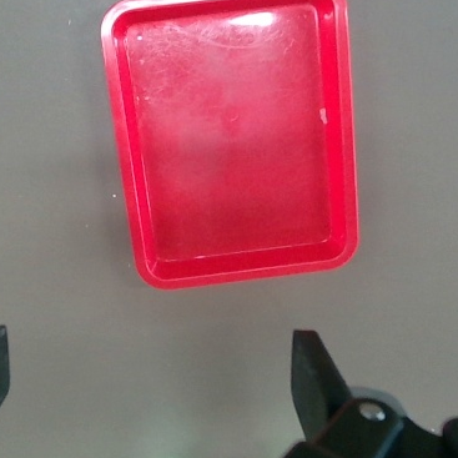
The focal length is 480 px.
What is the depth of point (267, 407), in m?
0.639
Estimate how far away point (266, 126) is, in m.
0.561
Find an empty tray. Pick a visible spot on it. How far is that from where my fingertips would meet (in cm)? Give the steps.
Where the fingertips would meet: at (154, 340), depth ≈ 16.4 cm
Empty tray: at (233, 150), depth ≈ 56.6 cm
Ahead = object depth - fingertip depth = 56.6 - 16.4 = 40.2 cm
Right of the fingertips ≈ 6.6 cm
Down from the fingertips ≈ -7.6 cm
Distance = sqrt(ahead^2 + right^2 + down^2) = sqrt(40.2^2 + 6.6^2 + (-7.6)^2) = 41.4 cm
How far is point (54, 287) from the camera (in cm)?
60.0
